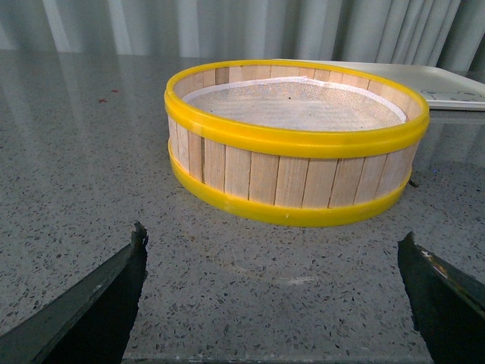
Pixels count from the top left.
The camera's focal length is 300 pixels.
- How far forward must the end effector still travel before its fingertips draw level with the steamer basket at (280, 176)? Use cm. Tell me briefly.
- 8.6cm in the pointing direction.
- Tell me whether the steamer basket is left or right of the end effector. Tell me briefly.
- Right, I think.
